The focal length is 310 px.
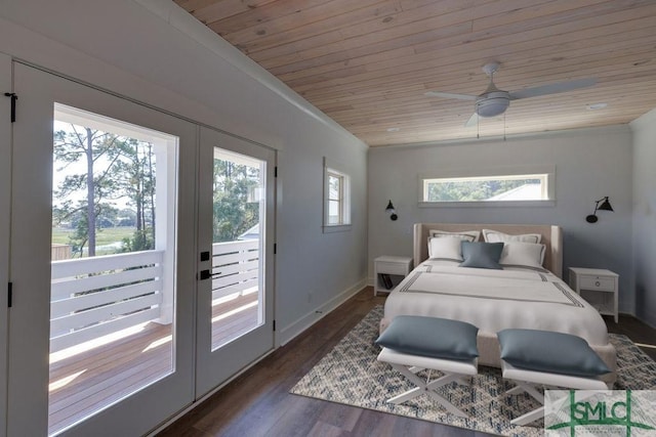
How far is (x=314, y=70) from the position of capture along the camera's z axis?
269 cm

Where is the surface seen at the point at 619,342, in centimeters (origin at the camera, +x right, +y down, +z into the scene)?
(292, 124, 314)

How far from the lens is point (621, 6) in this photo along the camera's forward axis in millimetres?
1859

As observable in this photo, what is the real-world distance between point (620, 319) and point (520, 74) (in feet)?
11.2

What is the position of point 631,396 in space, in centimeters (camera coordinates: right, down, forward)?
(212, 124, 219)

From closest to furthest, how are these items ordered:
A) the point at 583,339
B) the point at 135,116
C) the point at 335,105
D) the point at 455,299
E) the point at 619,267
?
the point at 135,116
the point at 583,339
the point at 455,299
the point at 335,105
the point at 619,267

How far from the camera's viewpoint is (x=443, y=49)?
234cm

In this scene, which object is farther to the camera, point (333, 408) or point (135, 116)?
point (333, 408)

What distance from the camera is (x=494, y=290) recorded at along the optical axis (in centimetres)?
285

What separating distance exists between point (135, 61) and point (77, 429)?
72.7 inches

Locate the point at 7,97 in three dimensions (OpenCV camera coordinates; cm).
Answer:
(-124, -47, 122)

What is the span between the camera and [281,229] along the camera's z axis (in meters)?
3.00

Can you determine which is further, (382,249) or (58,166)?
(382,249)

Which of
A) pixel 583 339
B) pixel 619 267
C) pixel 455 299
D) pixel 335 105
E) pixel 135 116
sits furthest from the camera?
pixel 619 267

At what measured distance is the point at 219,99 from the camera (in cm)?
228

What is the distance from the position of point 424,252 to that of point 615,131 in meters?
2.99

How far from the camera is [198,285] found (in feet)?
6.91

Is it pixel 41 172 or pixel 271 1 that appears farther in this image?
pixel 271 1

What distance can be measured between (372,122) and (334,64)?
165 centimetres

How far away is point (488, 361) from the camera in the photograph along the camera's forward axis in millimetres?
2494

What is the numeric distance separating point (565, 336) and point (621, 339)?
7.04 feet

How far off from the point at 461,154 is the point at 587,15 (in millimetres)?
3168

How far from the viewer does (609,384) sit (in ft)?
7.40
